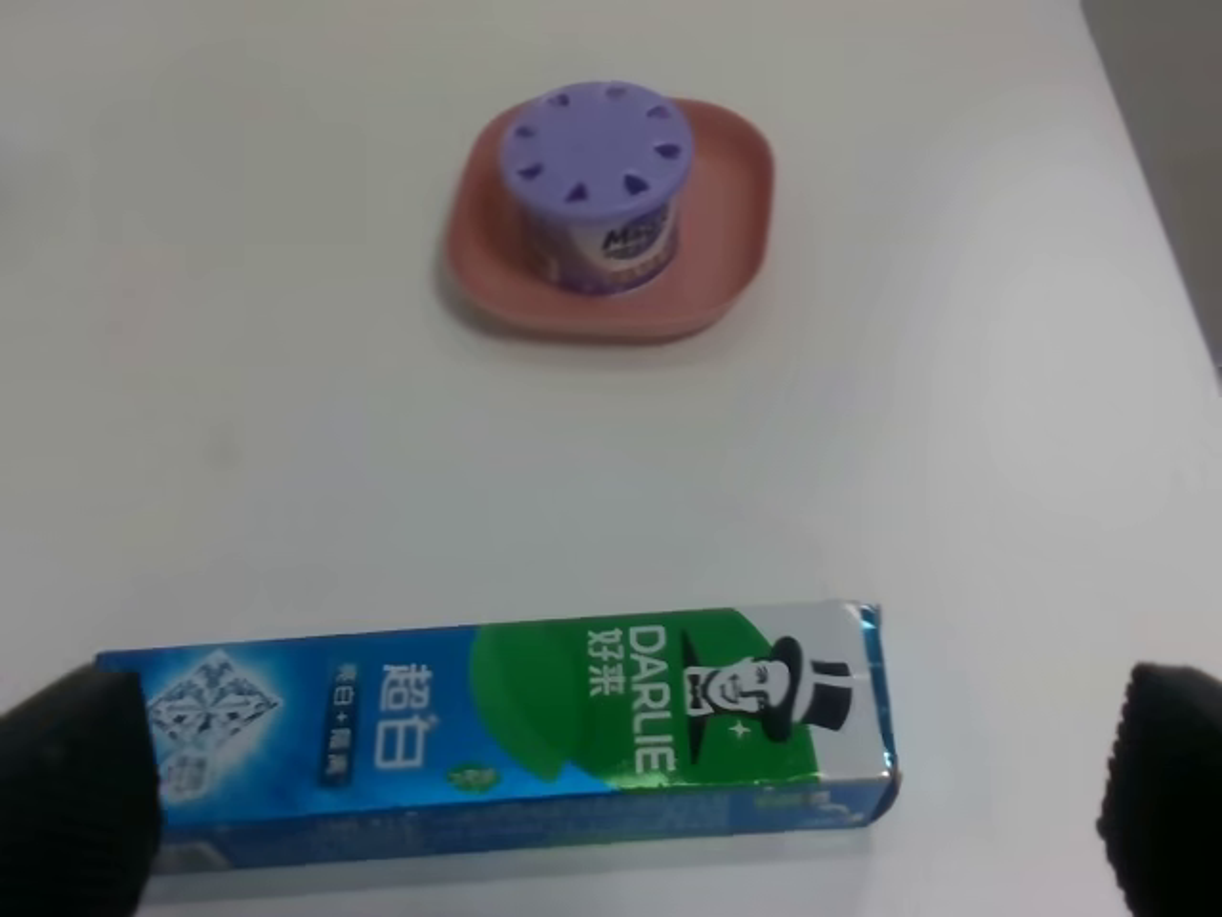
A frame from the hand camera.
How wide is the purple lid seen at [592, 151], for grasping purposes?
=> To fit around the purple lid seen at [592, 151], the fingers should spread 0.076 m.
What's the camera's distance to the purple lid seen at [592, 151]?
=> In camera coordinates, the purple lid seen at [592, 151] has a depth of 0.457 m.
